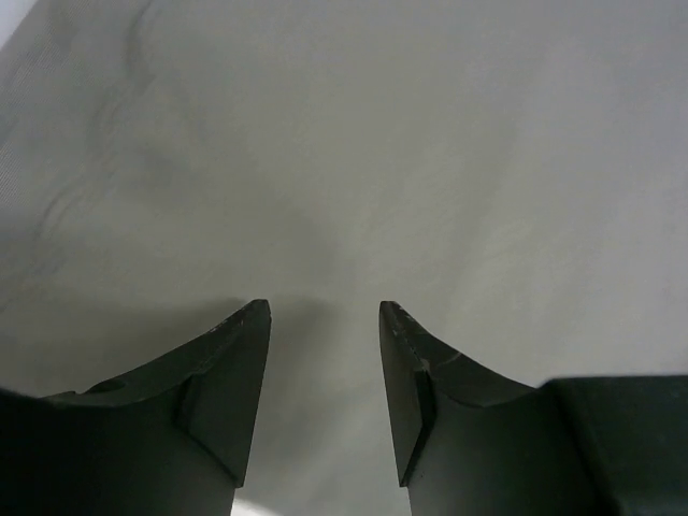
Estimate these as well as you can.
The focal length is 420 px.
Input: What's the range from the camera to the surface at (373, 25) (inches)? Just the number.
Output: 6.7
Input: Does the surface at (496, 462) or the surface at (154, 192) sit farther from the camera?
Output: surface at (154, 192)
Input: What is the distance between the camera and the surface at (2, 320) (inches)? Just the number.
Output: 4.9
Input: Find the distance between the surface at (590, 48) and the camera. Use inches. Just the number.
Output: 8.7
Input: Need depth of the surface at (16, 323) from the camera. Use inches. Just the number.
Output: 4.9
